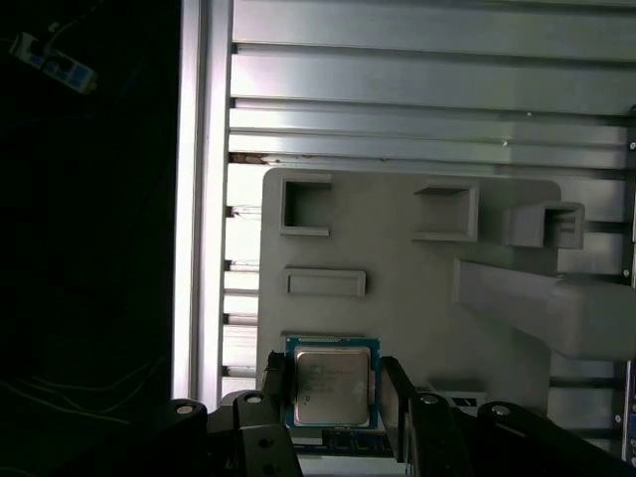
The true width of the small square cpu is 3.2 centimetres.
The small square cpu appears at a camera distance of 15.5 centimetres.
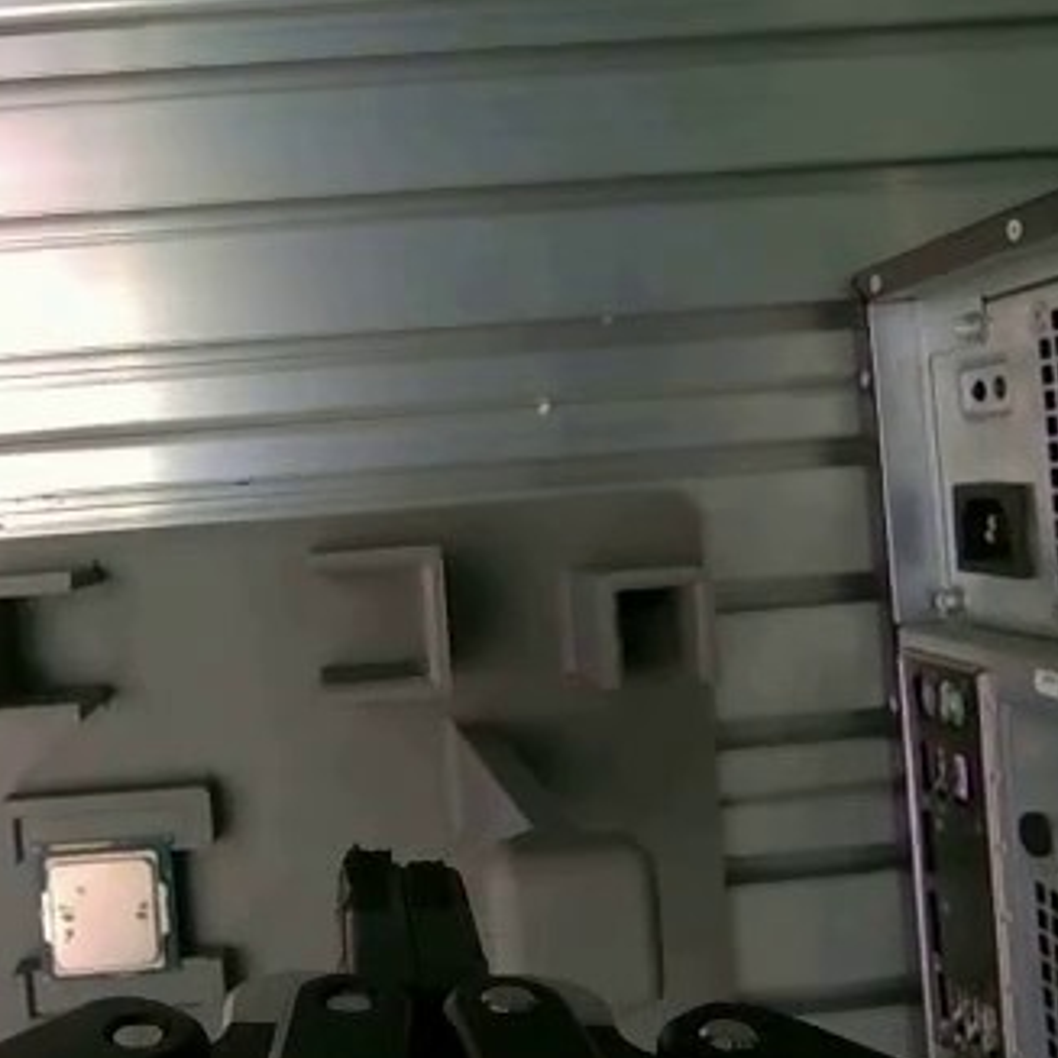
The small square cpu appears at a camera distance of 34.7 centimetres.
